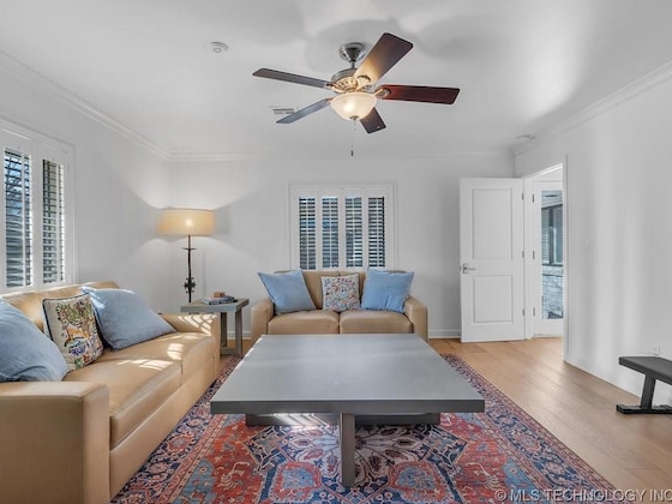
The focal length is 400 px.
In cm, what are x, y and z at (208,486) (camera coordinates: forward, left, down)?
(195, 63, 116)

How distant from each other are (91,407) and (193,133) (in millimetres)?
3242

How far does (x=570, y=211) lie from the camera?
395 cm

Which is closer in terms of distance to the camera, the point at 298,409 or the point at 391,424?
the point at 298,409

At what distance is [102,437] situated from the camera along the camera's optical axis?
1684 mm

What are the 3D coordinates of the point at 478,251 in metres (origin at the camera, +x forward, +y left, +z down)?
(4.85, -1.72, -0.01)

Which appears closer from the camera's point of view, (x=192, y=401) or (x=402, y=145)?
(x=192, y=401)

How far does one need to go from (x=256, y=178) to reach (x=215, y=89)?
2100mm

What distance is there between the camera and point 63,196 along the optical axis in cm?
313

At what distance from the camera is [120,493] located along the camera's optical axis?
74.1 inches

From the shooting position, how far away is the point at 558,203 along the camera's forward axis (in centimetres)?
539

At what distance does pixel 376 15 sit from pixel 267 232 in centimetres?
336

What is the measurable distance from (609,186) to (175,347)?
146 inches

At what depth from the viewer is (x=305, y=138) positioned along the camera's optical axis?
441 centimetres

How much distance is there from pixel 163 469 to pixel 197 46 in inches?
94.9

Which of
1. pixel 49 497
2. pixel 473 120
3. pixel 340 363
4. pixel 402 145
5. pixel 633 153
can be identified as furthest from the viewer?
pixel 402 145

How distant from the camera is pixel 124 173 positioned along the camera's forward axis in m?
3.99

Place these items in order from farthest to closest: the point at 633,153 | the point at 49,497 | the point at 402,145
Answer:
the point at 402,145, the point at 633,153, the point at 49,497

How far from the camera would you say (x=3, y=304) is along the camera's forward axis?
2.10 m

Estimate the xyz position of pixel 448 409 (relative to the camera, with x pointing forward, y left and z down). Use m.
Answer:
(1.87, -0.53, 0.74)

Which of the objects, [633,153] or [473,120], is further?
[473,120]

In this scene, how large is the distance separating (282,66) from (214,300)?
2.62 metres

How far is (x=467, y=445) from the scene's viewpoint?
2339 millimetres
